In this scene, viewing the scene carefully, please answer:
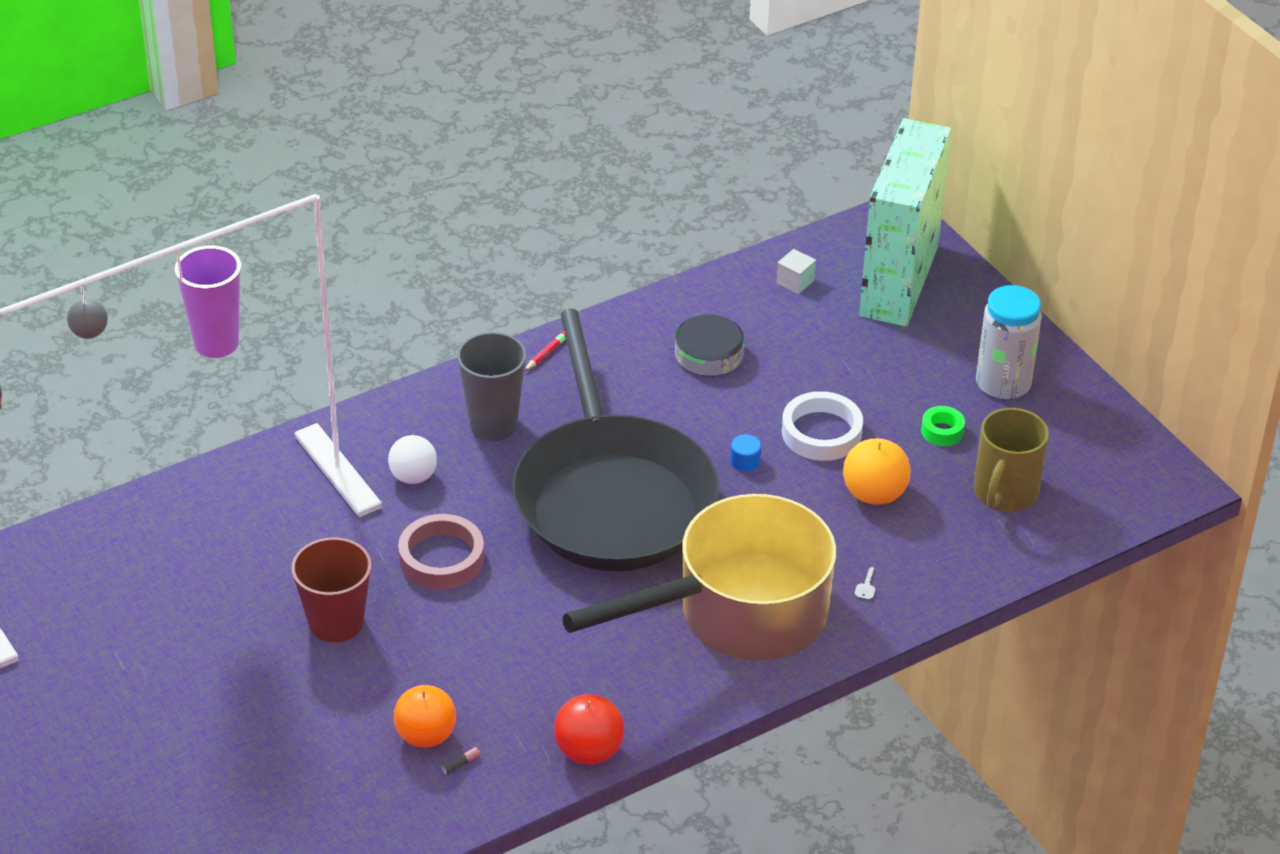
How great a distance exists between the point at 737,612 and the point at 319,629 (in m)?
0.465

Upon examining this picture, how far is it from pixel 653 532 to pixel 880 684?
3.702 feet

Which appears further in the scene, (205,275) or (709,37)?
(709,37)

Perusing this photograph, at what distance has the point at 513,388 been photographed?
3322 millimetres

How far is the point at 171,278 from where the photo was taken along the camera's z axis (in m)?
4.975

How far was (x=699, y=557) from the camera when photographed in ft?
10.502

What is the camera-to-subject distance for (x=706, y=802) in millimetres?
4126

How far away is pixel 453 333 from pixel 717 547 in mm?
1739

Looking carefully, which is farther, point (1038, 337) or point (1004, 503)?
point (1038, 337)

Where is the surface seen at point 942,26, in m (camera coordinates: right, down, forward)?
(0.381, -0.504, 3.538)

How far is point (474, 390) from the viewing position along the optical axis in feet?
10.882

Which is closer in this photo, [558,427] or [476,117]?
[558,427]

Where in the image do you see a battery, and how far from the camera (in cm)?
[460,761], 300.0 cm

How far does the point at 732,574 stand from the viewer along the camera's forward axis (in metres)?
3.217

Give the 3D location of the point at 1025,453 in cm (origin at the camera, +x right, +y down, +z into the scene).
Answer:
(44.4, 3.1, 324.1)

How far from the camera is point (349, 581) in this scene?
3.153m

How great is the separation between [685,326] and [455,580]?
1.622ft

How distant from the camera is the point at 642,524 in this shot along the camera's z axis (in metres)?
3.273
